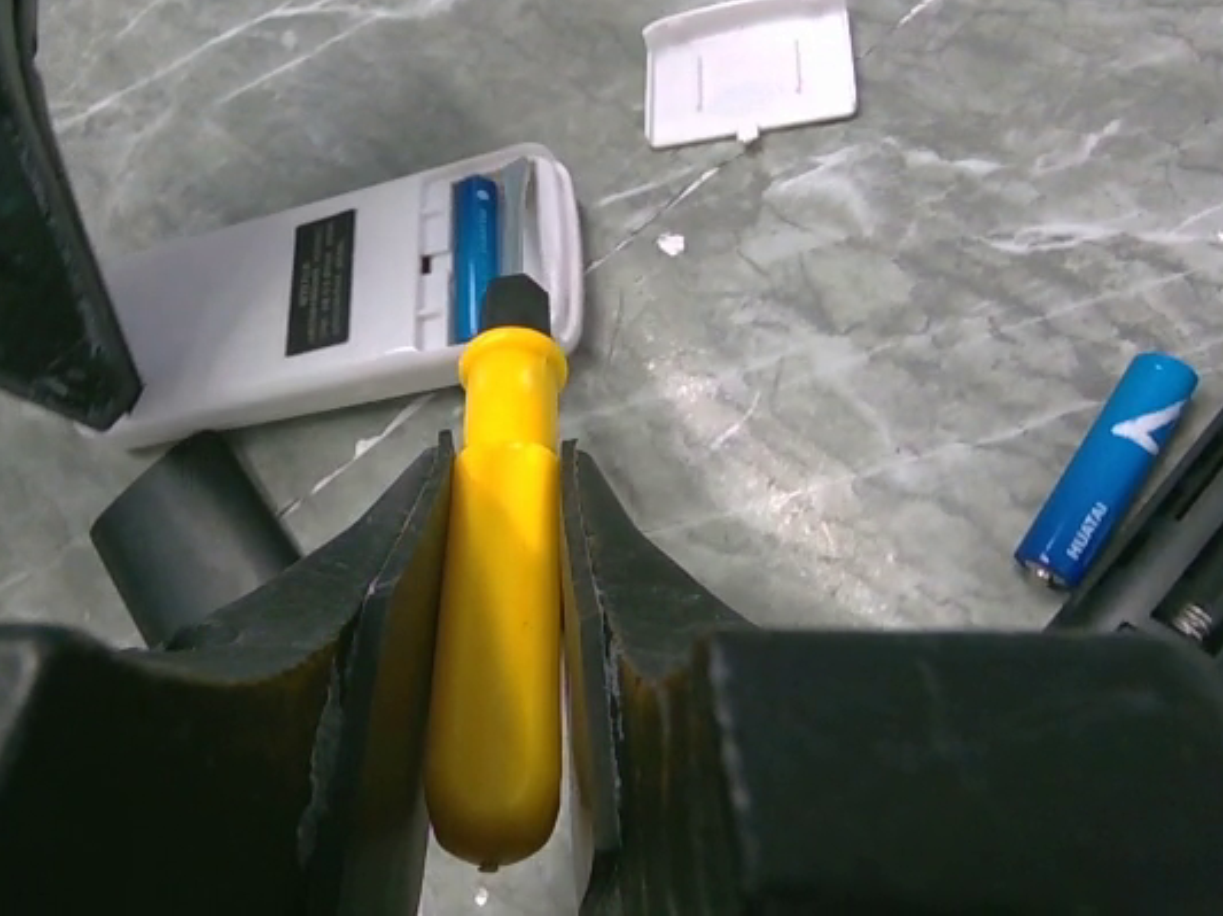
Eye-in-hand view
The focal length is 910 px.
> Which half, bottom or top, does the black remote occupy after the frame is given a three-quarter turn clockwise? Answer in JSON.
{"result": "top"}
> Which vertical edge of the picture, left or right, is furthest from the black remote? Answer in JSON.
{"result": "left"}
